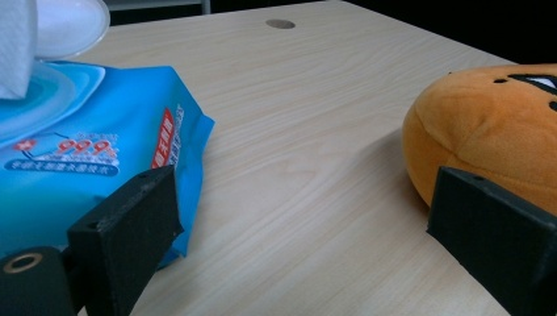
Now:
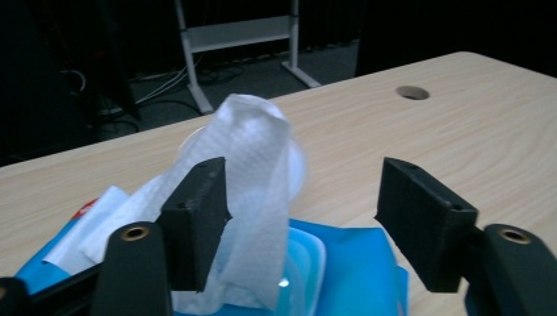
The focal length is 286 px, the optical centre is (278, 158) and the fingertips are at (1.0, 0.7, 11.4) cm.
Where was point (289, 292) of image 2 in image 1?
[53, 93]
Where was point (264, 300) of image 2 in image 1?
[14, 88]
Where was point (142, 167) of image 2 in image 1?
out of view
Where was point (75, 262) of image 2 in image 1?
out of view
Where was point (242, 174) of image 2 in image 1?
out of view
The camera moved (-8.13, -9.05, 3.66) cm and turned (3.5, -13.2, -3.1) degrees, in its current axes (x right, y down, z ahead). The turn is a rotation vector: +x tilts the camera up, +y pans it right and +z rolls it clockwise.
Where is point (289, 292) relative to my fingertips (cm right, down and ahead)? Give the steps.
In image 1: (53, 93)
Lens distortion: small
Corrected for the turn = (53, 93) rotated by (-3.5, 13.2, 3.1) degrees = (149, 110)
Disparity in y = 110 - 292 = -182 px
Pixels from centre = 110 - 158 = -48 px
Depth = (focal length × move down - pixels from centre × move ahead) / disparity = (286 × (-9.05) - (-48) × 3.66) / (-182) = (-2588.3 - (-175.68)) / (-182) = -2412.62 / (-182) = 13.3 cm
Right of the camera = (x - centre x) × depth / focal length = (289 - 278) × 13.3 / 286 = 0.5 cm
Down from the camera = (y - centre y) × depth / focal length = (292 - 158) × 13.3 / 286 = 6.2 cm
From the fingertips = (right, down, depth) - fingertips = (0.5, 6.2, 13.3) - (1.0, 0.7, 11.4) = (-0.5, 5.5, 1.9) cm
Between the fingers? no
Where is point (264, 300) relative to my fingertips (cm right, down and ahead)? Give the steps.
In image 1: (14, 88)
Lens distortion: small
Corrected for the turn = (14, 88) rotated by (-3.5, 13.2, 3.1) degrees = (121, 105)
Disparity in y = 105 - 300 = -195 px
Pixels from centre = 105 - 158 = -53 px
Depth = (focal length × move down - pixels from centre × move ahead) / disparity = (286 × (-9.05) - (-53) × 3.66) / (-195) = (-2588.3 - (-193.98)) / (-195) = -2394.32 / (-195) = 12.3 cm
Right of the camera = (x - centre x) × depth / focal length = (264 - 278) × 12.3 / 286 = -0.6 cm
Down from the camera = (y - centre y) × depth / focal length = (300 - 158) × 12.3 / 286 = 6.1 cm
From the fingertips = (right, down, depth) - fingertips = (-0.6, 6.1, 12.3) - (1.0, 0.7, 11.4) = (-1.6, 5.4, 0.9) cm
Between the fingers? no
